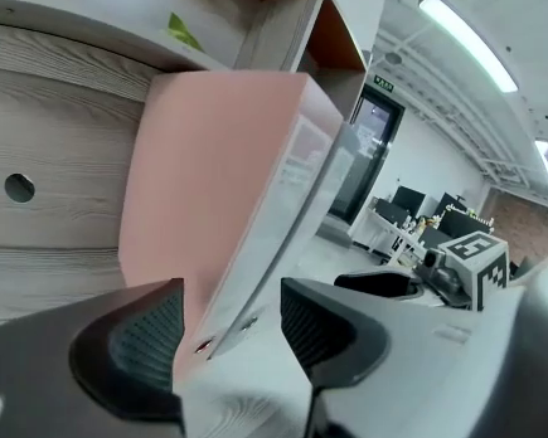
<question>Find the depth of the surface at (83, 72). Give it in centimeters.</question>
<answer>11 cm</answer>
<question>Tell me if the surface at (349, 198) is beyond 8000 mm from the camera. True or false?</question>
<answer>false</answer>
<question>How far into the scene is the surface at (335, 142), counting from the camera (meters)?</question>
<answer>0.13 m</answer>
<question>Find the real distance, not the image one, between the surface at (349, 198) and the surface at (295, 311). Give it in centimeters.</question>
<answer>391 cm</answer>
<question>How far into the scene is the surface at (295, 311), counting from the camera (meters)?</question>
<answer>0.09 m</answer>
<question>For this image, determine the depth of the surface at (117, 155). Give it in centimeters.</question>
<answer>21 cm</answer>
